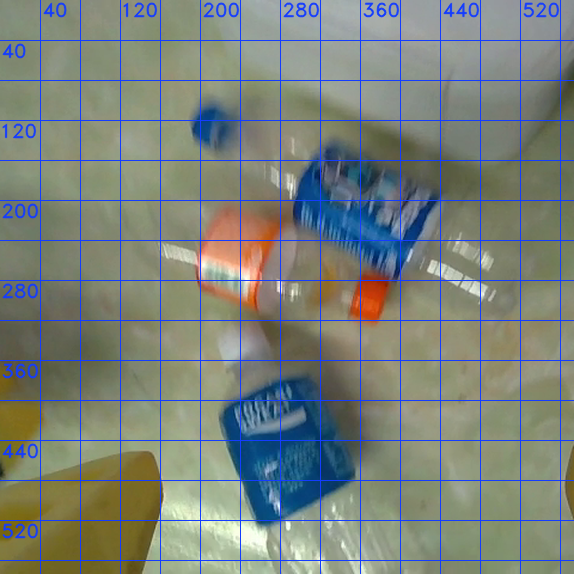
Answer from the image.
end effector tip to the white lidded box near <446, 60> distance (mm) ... 212
